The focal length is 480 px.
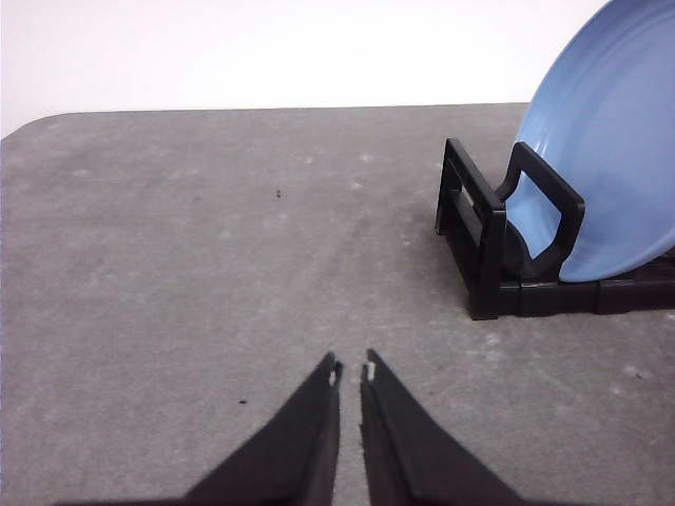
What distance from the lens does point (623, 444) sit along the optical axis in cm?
23.4

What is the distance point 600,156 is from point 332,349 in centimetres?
23.4

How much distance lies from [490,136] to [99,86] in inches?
21.56

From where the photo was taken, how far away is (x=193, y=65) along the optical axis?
2.220 ft

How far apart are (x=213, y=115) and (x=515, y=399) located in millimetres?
585

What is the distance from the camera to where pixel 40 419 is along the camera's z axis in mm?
247

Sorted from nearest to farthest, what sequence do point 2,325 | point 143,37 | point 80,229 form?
point 2,325
point 80,229
point 143,37

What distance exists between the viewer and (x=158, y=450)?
232 millimetres

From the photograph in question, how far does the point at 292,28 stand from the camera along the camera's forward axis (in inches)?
25.83

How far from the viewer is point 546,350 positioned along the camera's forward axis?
11.35 inches

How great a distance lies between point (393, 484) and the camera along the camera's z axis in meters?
0.077

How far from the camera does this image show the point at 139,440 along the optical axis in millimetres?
237

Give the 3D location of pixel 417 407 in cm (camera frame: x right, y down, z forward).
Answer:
(1.3, 3.1, 9.6)

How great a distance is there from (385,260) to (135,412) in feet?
0.653

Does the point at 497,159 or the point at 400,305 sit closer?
the point at 400,305

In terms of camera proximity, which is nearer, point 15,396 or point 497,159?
point 15,396

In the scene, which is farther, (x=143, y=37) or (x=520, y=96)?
(x=520, y=96)

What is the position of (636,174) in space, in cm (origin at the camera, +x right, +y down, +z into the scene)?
(18.1, -5.0, 30.6)

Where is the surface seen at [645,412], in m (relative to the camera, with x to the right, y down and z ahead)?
(0.153, 0.083, 0.249)

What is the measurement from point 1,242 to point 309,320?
0.278 m

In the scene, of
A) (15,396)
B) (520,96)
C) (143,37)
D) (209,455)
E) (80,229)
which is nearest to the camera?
(209,455)

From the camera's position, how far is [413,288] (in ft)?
1.120

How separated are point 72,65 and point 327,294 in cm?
57.8
